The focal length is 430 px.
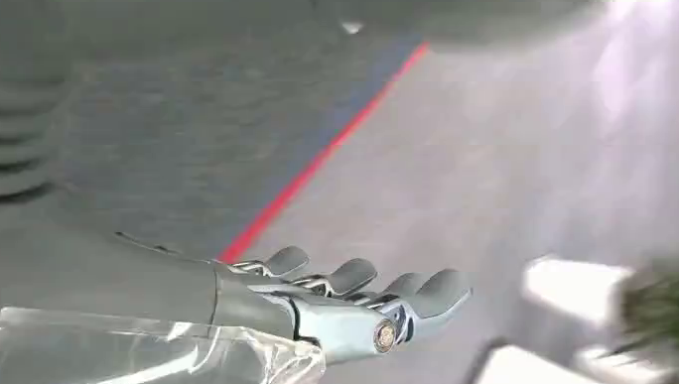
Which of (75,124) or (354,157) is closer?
(75,124)

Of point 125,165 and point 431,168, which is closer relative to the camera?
point 125,165

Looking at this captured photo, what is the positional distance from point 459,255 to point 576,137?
101.7 cm

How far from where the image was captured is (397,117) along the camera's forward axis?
1.549m

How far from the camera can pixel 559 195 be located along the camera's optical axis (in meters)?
2.144

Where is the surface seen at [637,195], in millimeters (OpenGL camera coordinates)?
(1837, -24, -2609)

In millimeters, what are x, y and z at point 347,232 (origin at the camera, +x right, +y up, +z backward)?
(29, -136, -1448)

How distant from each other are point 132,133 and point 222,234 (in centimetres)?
34.9

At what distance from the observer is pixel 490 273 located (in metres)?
1.875

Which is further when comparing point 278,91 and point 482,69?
point 482,69

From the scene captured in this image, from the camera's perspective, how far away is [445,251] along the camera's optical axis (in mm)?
1721

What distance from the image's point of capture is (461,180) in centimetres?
175.5

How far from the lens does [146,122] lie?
1046 mm

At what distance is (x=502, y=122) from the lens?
1883mm

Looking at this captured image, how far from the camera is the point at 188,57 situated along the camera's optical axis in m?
1.103

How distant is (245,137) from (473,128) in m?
1.004

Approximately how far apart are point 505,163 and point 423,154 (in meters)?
0.504

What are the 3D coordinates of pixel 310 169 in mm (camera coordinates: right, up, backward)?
(-91, 72, -1352)

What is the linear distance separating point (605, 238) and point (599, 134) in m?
0.589

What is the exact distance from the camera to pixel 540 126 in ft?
6.668

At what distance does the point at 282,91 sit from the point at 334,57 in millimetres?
225
